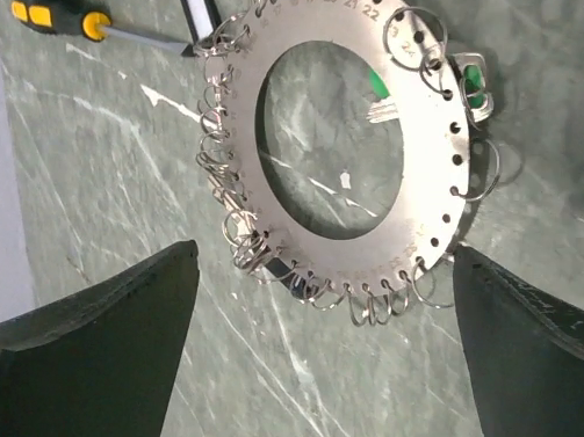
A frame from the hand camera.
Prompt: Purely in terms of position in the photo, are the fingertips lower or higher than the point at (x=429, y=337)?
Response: Higher.

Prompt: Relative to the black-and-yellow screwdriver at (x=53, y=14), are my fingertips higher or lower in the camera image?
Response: Lower.

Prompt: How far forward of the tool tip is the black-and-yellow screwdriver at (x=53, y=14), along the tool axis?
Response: 220 mm.

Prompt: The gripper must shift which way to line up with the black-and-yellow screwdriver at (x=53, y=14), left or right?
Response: Left.

